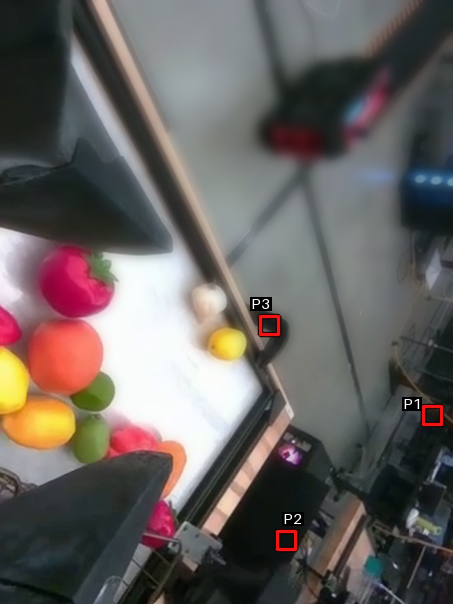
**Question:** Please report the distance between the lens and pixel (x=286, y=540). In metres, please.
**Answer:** Around 1.71 m.

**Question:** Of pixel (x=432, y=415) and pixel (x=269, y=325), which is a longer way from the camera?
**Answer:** Pixel (x=432, y=415).

